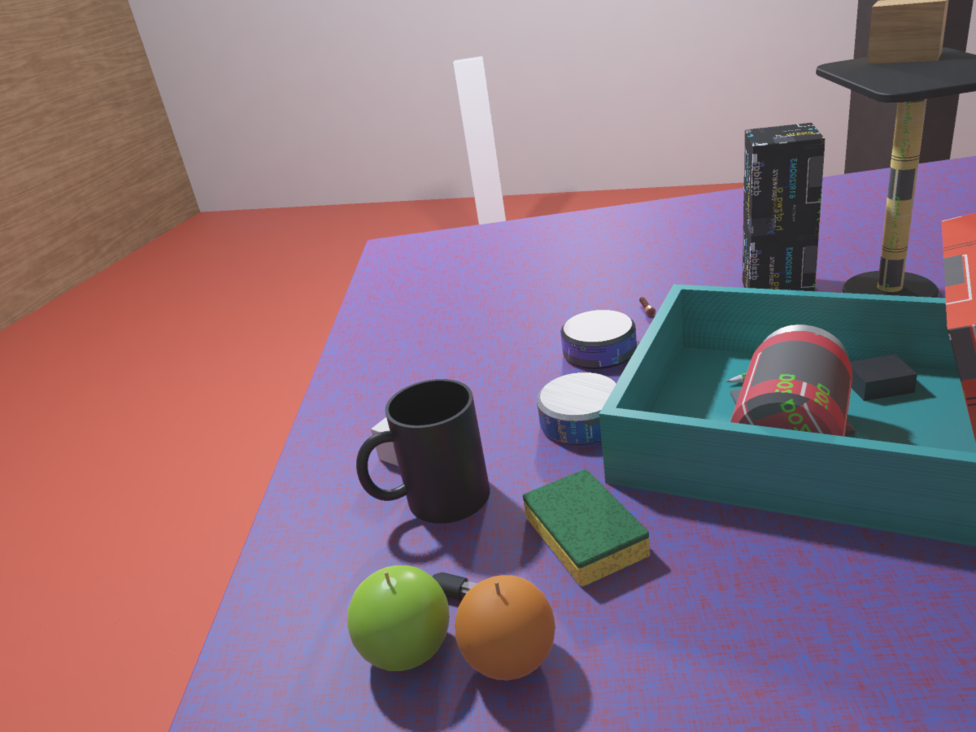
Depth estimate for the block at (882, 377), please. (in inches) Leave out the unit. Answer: 28.6
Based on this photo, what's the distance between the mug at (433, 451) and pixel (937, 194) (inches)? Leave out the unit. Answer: 37.2
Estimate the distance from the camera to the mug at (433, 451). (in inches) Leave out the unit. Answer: 25.1
